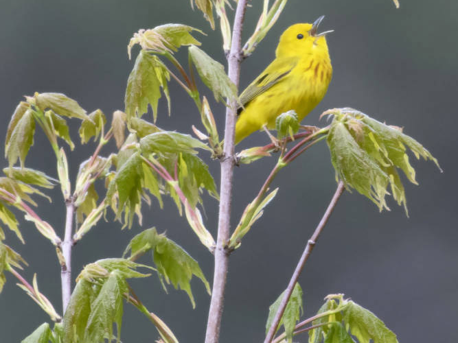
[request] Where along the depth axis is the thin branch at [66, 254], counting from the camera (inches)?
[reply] 33.8
